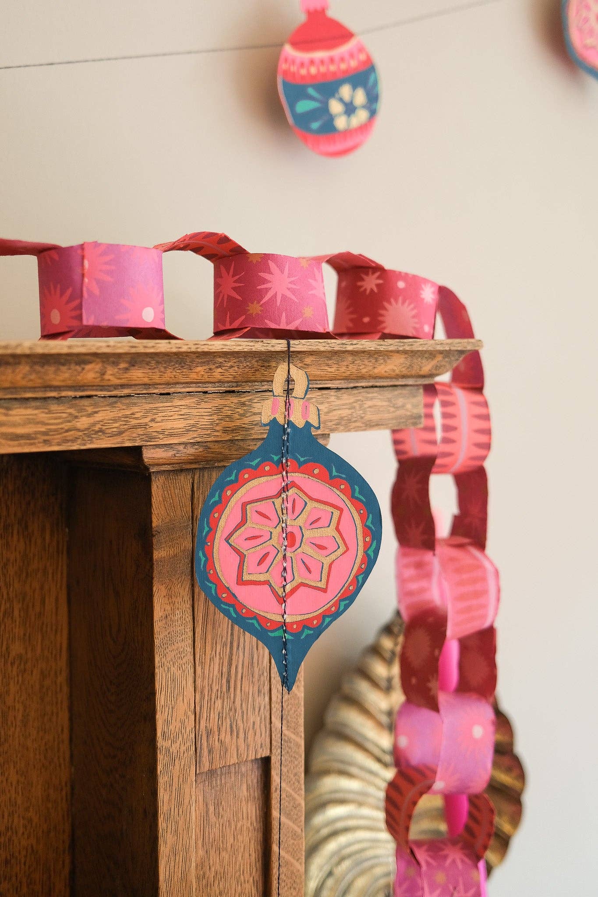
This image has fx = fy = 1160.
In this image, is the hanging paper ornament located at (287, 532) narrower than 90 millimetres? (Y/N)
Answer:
Y
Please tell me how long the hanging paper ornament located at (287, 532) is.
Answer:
about 127 millimetres
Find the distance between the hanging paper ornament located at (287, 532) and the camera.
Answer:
about 464 millimetres
